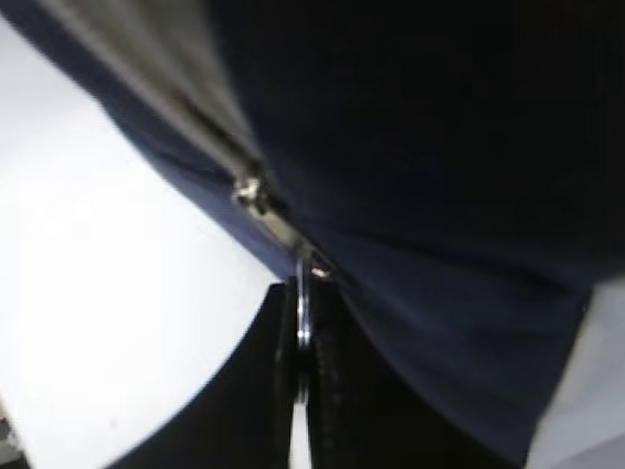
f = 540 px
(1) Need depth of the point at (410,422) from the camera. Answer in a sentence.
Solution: The point at (410,422) lies at roughly 70 mm from the camera.
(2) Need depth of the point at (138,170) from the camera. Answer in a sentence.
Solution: The point at (138,170) lies at roughly 220 mm from the camera.
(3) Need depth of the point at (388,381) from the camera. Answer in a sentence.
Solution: The point at (388,381) lies at roughly 81 mm from the camera.
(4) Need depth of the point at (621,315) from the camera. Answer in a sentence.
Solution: The point at (621,315) lies at roughly 166 mm from the camera.
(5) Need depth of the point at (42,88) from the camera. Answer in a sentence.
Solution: The point at (42,88) lies at roughly 245 mm from the camera.
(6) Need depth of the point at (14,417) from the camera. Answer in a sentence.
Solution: The point at (14,417) lies at roughly 186 mm from the camera.
